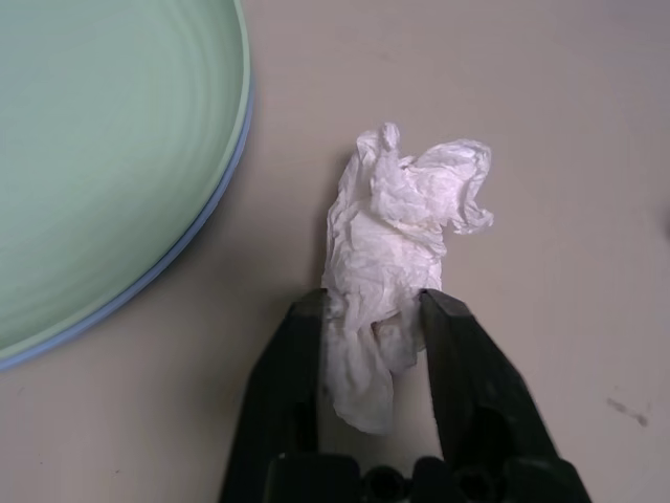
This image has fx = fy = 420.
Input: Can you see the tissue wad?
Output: yes
